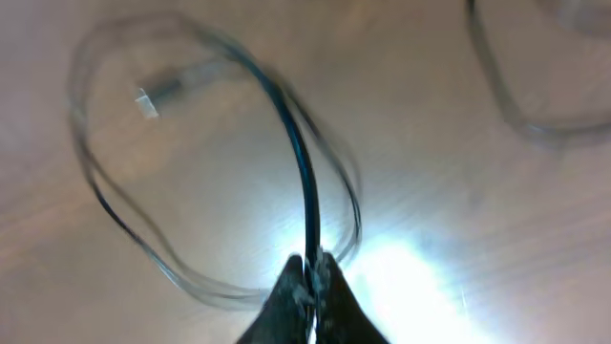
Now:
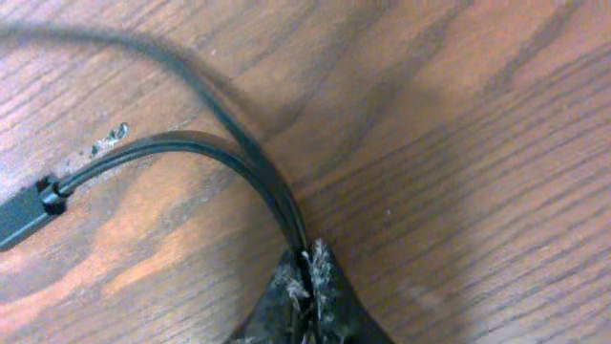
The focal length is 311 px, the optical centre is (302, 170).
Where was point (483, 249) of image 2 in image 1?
[364, 90]
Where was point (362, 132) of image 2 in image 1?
[319, 48]
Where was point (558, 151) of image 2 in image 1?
[390, 51]
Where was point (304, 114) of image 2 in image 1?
[295, 41]
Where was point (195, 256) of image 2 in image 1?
[256, 105]
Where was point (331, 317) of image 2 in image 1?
on the gripper
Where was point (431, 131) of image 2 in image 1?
[345, 46]
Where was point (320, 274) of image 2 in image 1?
on the gripper
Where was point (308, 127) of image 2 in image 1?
[298, 47]
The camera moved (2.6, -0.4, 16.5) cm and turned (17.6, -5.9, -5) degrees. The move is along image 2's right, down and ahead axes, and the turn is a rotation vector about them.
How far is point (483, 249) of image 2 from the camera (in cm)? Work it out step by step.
Match in image 1: (364, 90)
Lens distortion: small
With the camera's turn undone = (364, 90) rotated by (-17.6, 5.9, 5) degrees = (399, 193)
Parallax in x = 399 - 483 = -84 px
Pixels from centre = 399 - 302 = 97 px
Depth = (focal length * move right - pixels from centre * move ahead) / parallax = (311 * 2.6 - 97 * 16.5) / (-84) = (808.6 - 1600.5) / (-84) = -791.9 / (-84) = 9.4 cm
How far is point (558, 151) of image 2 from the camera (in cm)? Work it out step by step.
Match in image 1: (390, 51)
Lens distortion: small
With the camera's turn undone = (390, 51) rotated by (-17.6, 5.9, 5) degrees = (425, 159)
Parallax in x = 425 - 558 = -133 px
Pixels from centre = 425 - 302 = 123 px
Depth = (focal length * move right - pixels from centre * move ahead) / parallax = (311 * 2.6 - 123 * 16.5) / (-133) = (808.6 - 2029.5) / (-133) = -1220.9 / (-133) = 9.2 cm
